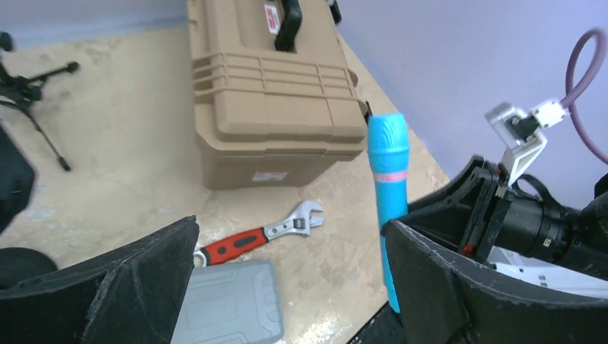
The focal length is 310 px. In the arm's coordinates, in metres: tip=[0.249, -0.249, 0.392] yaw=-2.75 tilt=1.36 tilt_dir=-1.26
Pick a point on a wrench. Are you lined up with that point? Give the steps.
Wrench: at (226, 249)
Where the gripper would land if lowered vertically: (214, 300)
Error right in the image ≈ 0.012 m
Error up in the image ≈ 0.081 m
Image right, in the arm's axes = (cos(yaw), sin(yaw)) = (cos(-2.75), sin(-2.75)) = (-0.924, -0.382)
Image up, in the arm's axes = (-sin(yaw), cos(yaw)) = (0.382, -0.924)
Move = error right × image right + error up × image up = 0.012 × (-0.924, -0.382) + 0.081 × (0.382, -0.924) = (0.020, -0.079) m
New position = tip + move = (0.249, -0.249) + (0.020, -0.079) = (0.269, -0.328) m
Length of the move = √(0.020² + (-0.079)²) = 0.081 m
Lined up (within 0.02 m)? 0.081 ≥ 0.02, so no
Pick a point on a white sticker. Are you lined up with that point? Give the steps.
White sticker: at (262, 175)
Where the gripper would land if lowered vertically: (214, 300)
Error right in the image ≈ 0.050 m
Error up in the image ≈ 0.194 m
Image right, in the arm's axes = (cos(yaw), sin(yaw)) = (cos(-2.75), sin(-2.75)) = (-0.924, -0.382)
Image up, in the arm's axes = (-sin(yaw), cos(yaw)) = (0.382, -0.924)
Move = error right × image right + error up × image up = 0.050 × (-0.924, -0.382) + 0.194 × (0.382, -0.924) = (0.028, -0.198) m
New position = tip + move = (0.249, -0.249) + (0.028, -0.198) = (0.277, -0.447) m
Length of the move = √(0.028² + (-0.198)²) = 0.200 m
Lined up (within 0.02 m)? 0.200 ≥ 0.02, so no
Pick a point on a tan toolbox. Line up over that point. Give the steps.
Tan toolbox: at (279, 110)
Where the gripper would land if lowered vertically: (214, 300)
Error right in the image ≈ 0.032 m
Error up in the image ≈ 0.205 m
Image right, in the arm's axes = (cos(yaw), sin(yaw)) = (cos(-2.75), sin(-2.75)) = (-0.924, -0.382)
Image up, in the arm's axes = (-sin(yaw), cos(yaw)) = (0.382, -0.924)
Move = error right × image right + error up × image up = 0.032 × (-0.924, -0.382) + 0.205 × (0.382, -0.924) = (0.049, -0.202) m
New position = tip + move = (0.249, -0.249) + (0.049, -0.202) = (0.298, -0.451) m
Length of the move = √(0.049² + (-0.202)²) = 0.208 m
Lined up before moving (within 0.02 m)? 0.208 ≥ 0.02, so no
